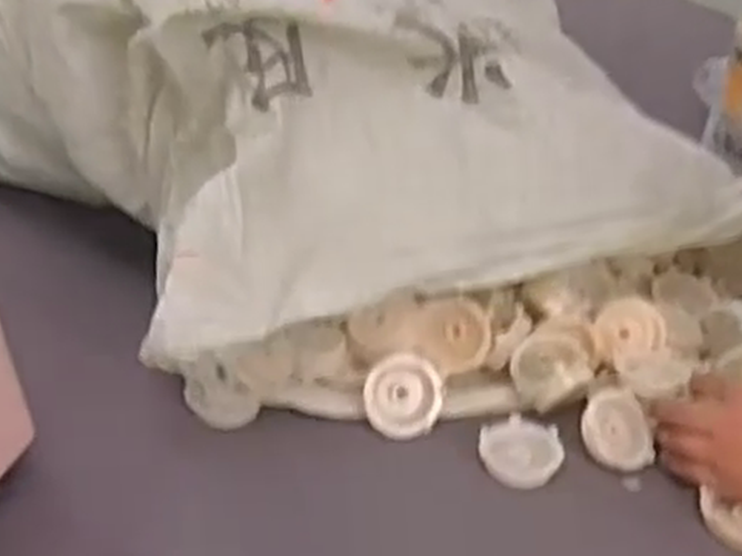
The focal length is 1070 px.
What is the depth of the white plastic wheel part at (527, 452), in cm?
75.4
